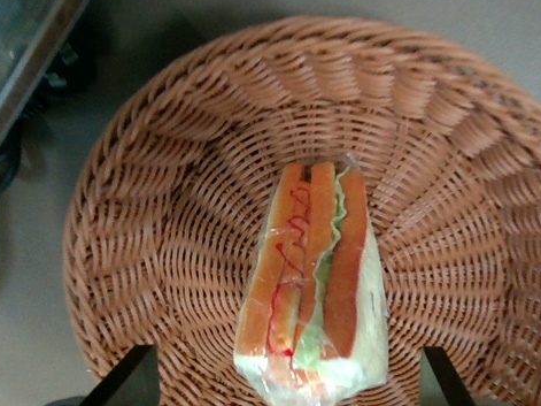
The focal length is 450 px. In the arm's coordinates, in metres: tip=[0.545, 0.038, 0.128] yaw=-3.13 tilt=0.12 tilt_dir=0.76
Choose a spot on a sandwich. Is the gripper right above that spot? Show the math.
Sandwich: at (311, 286)
Spot straight below the gripper: (292, 353)
Gap right in the image ≈ 0.005 m
Gap up in the image ≈ 0.018 m
Image right, in the arm's axes = (cos(yaw), sin(yaw)) = (cos(-3.13), sin(-3.13)) = (-1.000, -0.012)
Image up, in the arm's axes = (-sin(yaw), cos(yaw)) = (0.012, -1.000)
Move = gap right × image right + gap up × image up = 0.005 × (-1.000, -0.012) + 0.018 × (0.012, -1.000) = (-0.005, -0.018) m
Target = tip + move = (0.545, 0.038) + (-0.005, -0.018) = (0.540, 0.020) m
Length of the move = √((-0.005)² + (-0.018)²) = 0.019 m
Lined up (within 0.02 m)? 0.019 < 0.02, so yes
